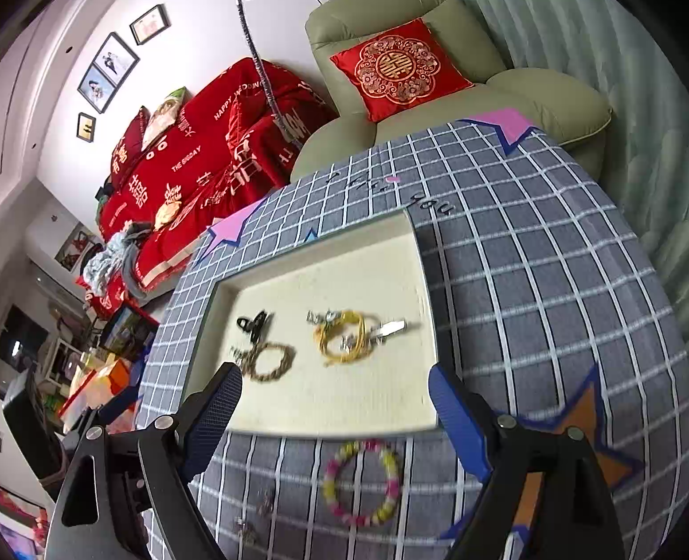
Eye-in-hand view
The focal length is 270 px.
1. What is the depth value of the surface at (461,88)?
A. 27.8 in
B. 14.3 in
A. 27.8 in
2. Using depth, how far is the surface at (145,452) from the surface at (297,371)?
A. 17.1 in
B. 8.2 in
B. 8.2 in
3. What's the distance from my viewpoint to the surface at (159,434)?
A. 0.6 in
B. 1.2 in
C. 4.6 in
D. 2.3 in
D. 2.3 in
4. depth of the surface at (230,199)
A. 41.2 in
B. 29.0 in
A. 41.2 in
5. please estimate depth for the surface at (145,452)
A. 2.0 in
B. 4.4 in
A. 2.0 in
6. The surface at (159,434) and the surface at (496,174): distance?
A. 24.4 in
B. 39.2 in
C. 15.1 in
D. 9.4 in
C. 15.1 in
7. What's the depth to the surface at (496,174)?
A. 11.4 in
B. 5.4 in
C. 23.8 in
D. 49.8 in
A. 11.4 in
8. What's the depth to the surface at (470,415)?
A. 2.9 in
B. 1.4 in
A. 2.9 in
